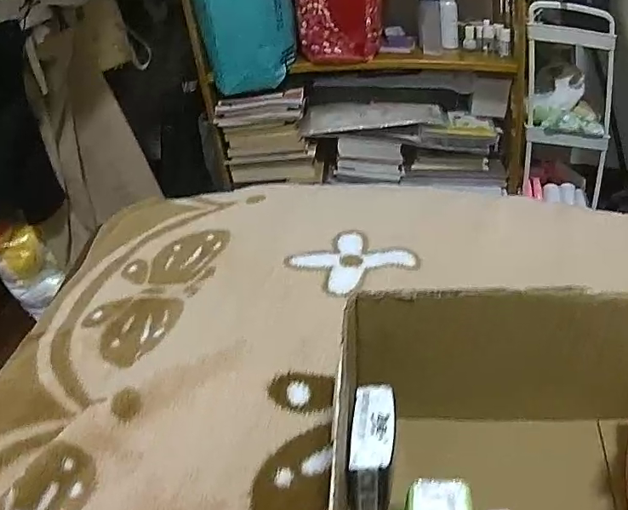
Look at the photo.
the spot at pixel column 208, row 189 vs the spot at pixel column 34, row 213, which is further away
the spot at pixel column 208, row 189

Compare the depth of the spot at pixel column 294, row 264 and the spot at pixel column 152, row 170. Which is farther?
the spot at pixel column 152, row 170

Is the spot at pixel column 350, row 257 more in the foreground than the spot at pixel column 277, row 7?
yes

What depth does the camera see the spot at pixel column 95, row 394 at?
36.9 centimeters

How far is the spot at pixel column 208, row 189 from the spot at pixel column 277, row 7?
48.1 centimeters

